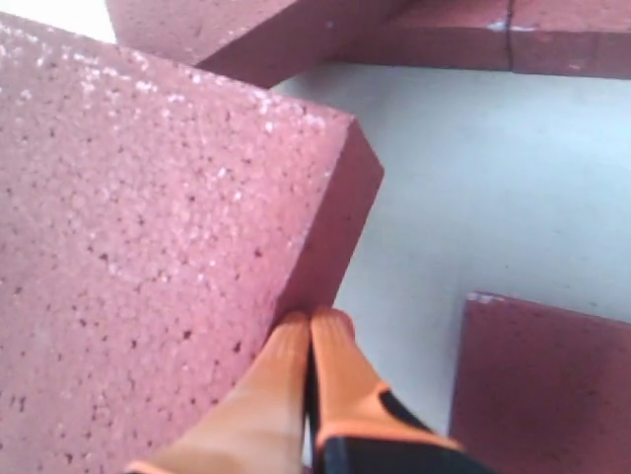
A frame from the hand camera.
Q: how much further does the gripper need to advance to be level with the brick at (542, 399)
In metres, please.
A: 0.059 m
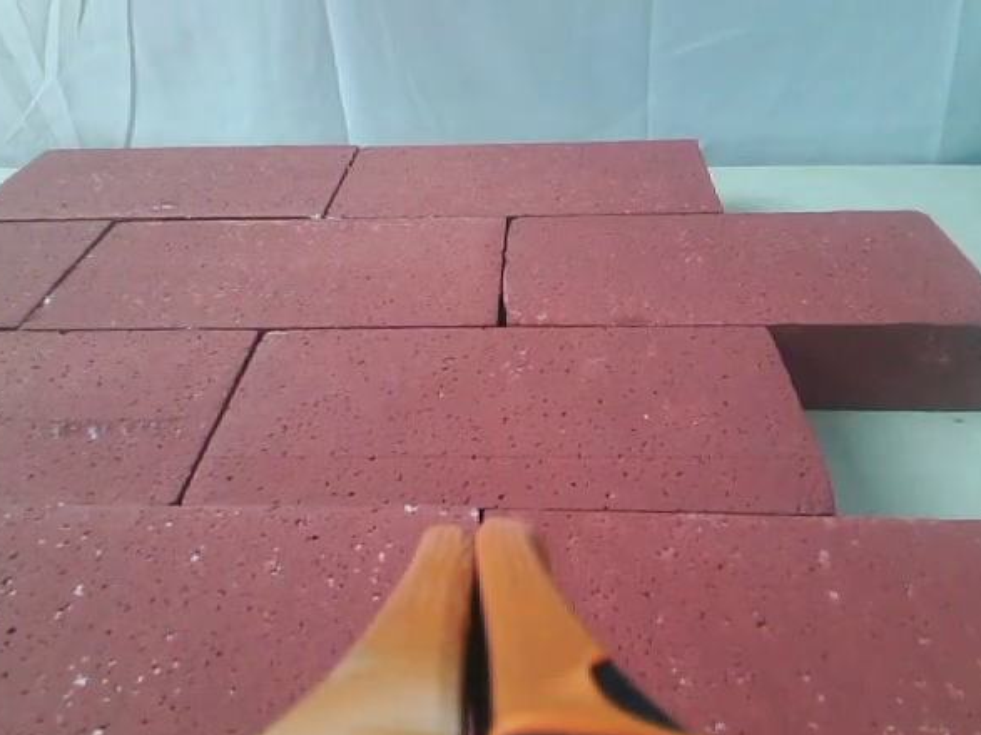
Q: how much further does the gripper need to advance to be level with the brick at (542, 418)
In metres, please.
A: 0.203 m
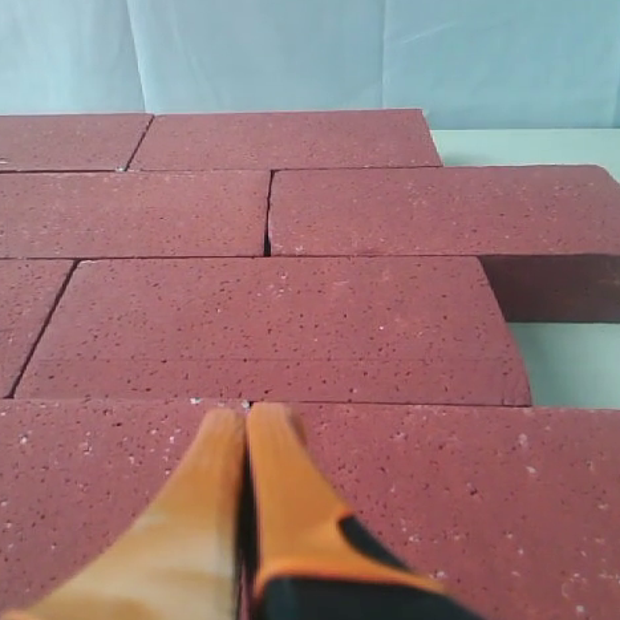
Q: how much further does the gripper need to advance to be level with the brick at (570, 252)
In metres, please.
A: 0.257 m
